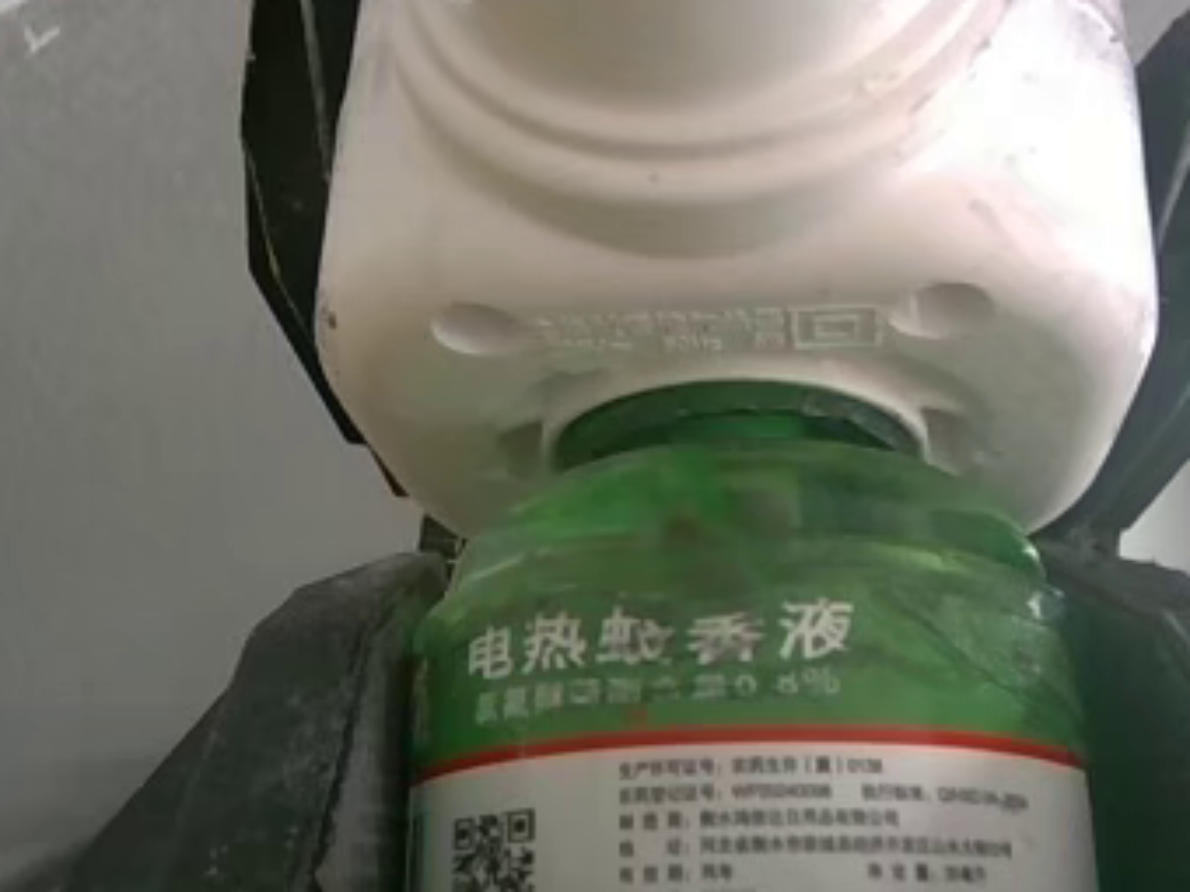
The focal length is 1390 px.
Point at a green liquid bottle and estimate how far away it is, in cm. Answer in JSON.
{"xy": [747, 802], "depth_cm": 6.9}
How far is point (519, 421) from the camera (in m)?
0.092
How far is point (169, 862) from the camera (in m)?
0.065
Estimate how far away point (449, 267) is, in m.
0.081
